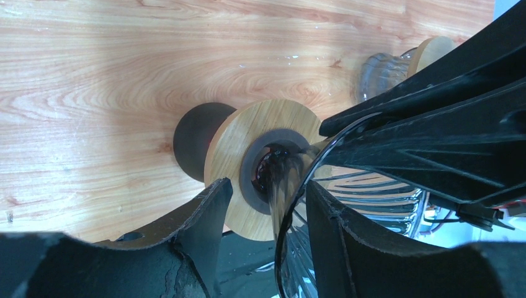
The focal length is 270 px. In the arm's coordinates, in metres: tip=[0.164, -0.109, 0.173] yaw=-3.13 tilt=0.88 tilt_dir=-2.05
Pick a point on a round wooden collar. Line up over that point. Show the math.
Round wooden collar: pixel (265, 116)
Spot straight below the gripper: (265, 182)
Offset right in the picture: about 0.015 m
Offset up in the picture: about 0.036 m
Picture right, in the arm's axes = (cos(yaw), sin(yaw)) = (cos(-3.13), sin(-3.13)) = (-1.000, -0.012)
Picture up, in the arm's axes = (-sin(yaw), cos(yaw)) = (0.012, -1.000)
Move = offset right * picture right + offset up * picture up = 0.015 * (-1.000, -0.012) + 0.036 * (0.012, -1.000) = (-0.015, -0.036) m
Goal = tip + move = (0.164, -0.109) + (-0.015, -0.036) = (0.149, -0.145) m
Length of the move = sqrt((-0.015)^2 + (-0.036)^2) = 0.039 m
Lined up before moving (within 0.02 m)? 0.039 >= 0.02, so no
